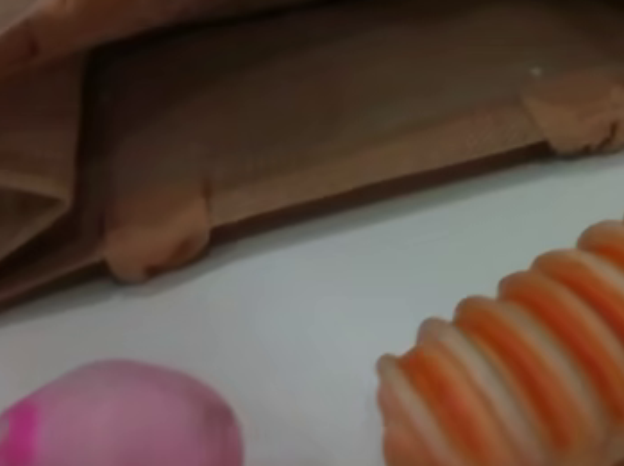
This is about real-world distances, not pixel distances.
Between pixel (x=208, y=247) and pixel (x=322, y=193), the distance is 5.0 centimeters.
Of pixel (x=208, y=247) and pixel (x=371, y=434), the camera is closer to pixel (x=371, y=434).
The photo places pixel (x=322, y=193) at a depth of 43.5 centimeters.
